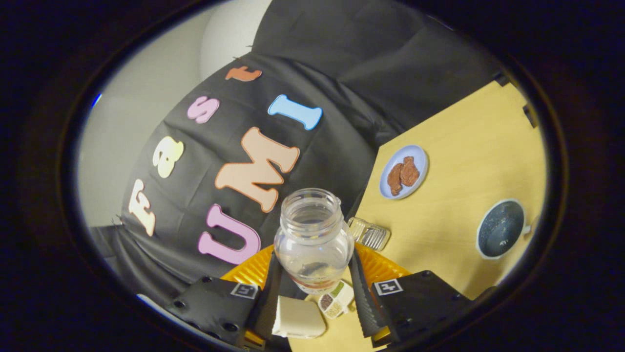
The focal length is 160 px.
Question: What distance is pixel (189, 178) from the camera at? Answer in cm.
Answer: About 62.0 centimeters

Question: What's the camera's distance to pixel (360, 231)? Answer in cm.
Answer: About 39.1 centimeters

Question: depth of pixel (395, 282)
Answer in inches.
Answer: About 2.6 inches

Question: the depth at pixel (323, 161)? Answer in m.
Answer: About 0.767 meters

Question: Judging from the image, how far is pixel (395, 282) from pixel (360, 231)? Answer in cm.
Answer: About 34.2 centimeters

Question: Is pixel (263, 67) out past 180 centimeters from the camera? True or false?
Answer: False

